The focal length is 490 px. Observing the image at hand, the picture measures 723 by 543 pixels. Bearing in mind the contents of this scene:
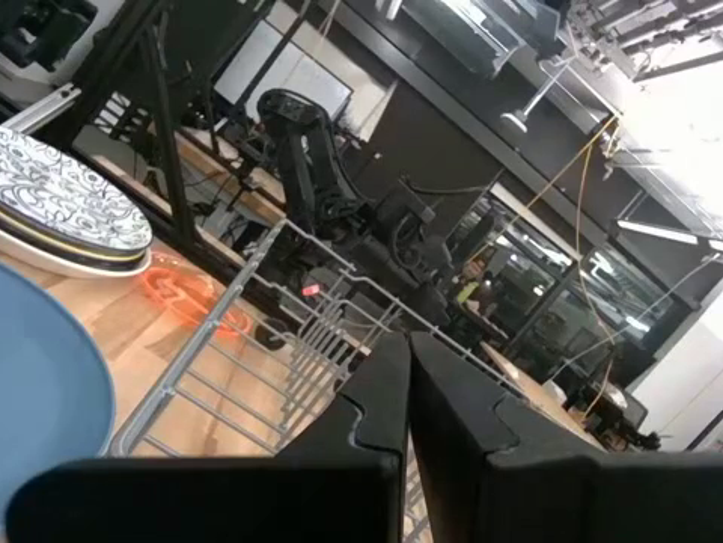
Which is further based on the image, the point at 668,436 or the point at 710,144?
the point at 668,436

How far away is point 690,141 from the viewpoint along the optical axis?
3.57 meters

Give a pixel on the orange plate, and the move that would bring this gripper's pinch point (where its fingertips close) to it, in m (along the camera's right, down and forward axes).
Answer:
[186,287], offset (-0.236, 0.002, 0.518)

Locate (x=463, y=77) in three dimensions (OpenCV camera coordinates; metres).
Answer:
(0.794, -1.508, 3.775)

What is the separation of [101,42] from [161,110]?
4.40 inches

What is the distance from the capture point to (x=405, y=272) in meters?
0.69

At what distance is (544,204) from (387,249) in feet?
12.31

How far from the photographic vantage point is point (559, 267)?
4.18 meters

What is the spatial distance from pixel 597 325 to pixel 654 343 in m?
0.55

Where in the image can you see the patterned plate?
(35, 190)

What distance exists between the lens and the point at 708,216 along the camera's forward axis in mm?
4028

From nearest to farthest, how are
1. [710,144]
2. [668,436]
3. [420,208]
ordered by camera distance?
1. [420,208]
2. [710,144]
3. [668,436]

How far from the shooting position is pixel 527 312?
4207 millimetres

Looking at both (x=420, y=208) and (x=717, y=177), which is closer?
(x=420, y=208)

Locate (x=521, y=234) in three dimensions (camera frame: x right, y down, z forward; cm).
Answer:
(136.5, -31.6, 412.9)

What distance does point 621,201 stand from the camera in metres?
4.13

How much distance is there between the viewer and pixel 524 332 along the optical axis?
4.20m

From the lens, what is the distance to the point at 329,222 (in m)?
0.72

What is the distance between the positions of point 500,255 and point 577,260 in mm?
671
